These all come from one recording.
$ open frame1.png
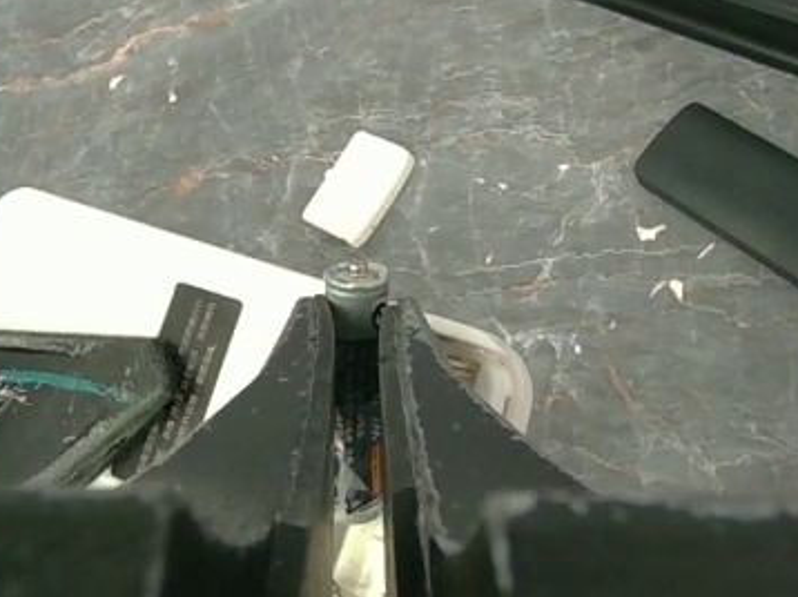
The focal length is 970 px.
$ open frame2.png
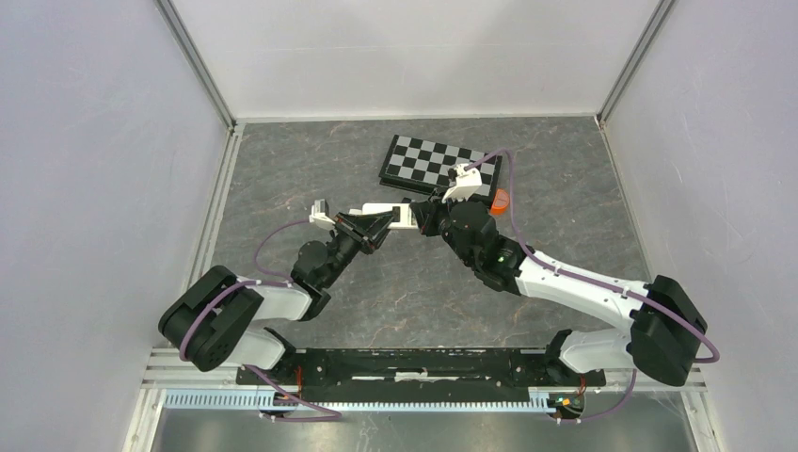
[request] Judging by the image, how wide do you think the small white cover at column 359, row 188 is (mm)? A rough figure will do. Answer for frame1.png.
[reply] 49mm
